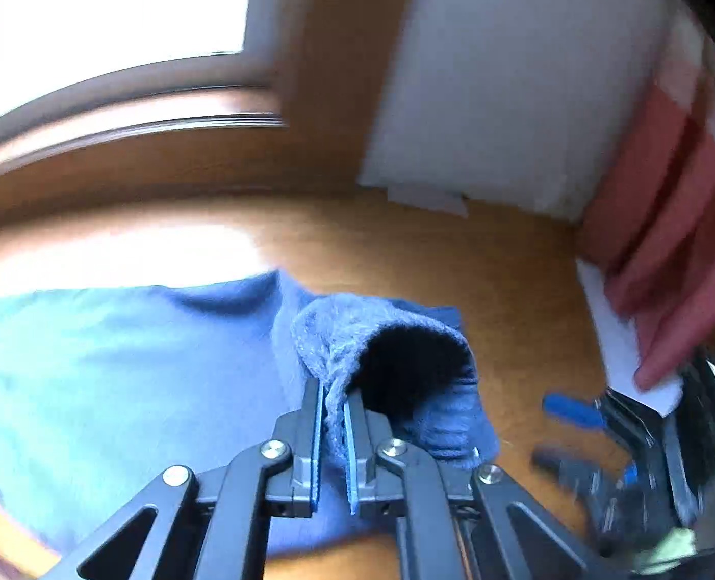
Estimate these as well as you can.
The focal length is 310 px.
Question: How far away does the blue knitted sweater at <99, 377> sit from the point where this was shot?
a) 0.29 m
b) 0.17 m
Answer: b

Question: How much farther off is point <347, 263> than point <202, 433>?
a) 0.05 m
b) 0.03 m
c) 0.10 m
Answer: c

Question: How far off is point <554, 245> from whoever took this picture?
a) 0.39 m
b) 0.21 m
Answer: a

